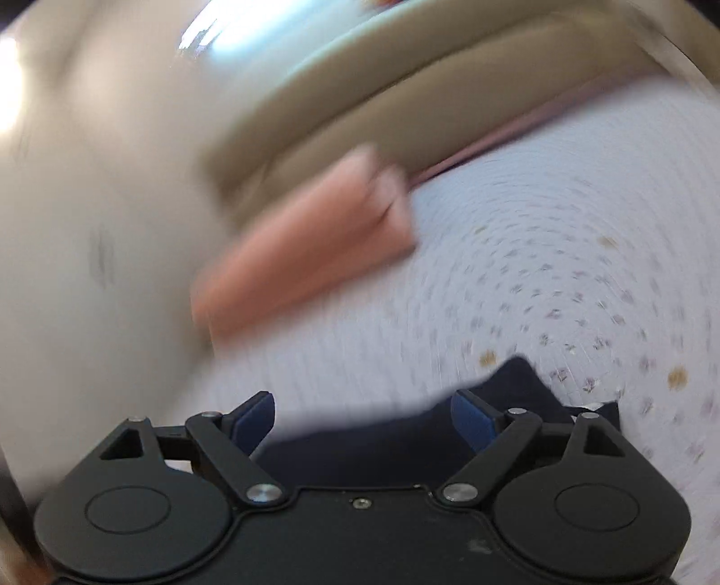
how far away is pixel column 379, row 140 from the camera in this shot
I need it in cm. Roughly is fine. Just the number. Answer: 103
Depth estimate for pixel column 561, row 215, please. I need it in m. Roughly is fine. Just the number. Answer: 0.48
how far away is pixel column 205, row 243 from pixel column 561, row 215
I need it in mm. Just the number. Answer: 1723
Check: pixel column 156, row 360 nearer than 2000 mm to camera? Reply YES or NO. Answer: YES
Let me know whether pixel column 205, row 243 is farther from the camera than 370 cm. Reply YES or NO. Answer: NO
